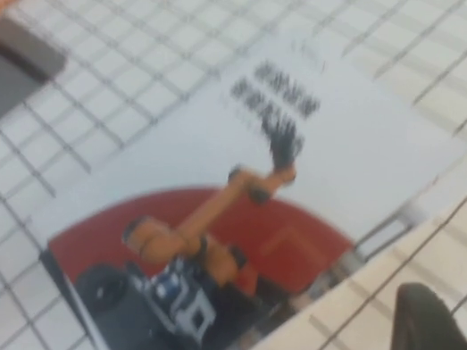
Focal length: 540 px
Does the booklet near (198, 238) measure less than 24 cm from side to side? no
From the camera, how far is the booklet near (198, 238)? About 41.3 cm from the camera.
